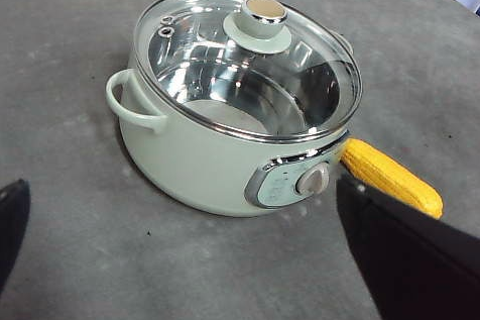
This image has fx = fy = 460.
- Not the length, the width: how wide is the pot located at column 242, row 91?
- 218 millimeters
